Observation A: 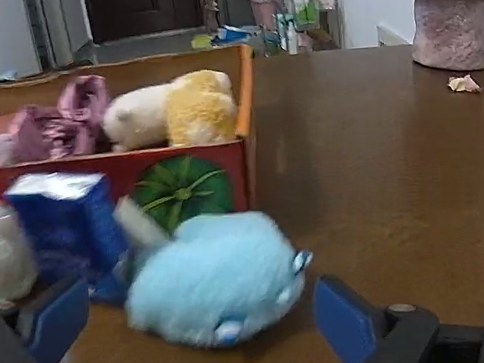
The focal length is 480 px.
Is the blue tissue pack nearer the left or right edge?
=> left
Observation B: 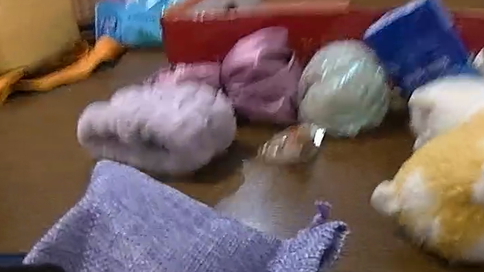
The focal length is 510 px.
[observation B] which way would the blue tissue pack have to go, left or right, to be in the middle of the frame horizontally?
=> left
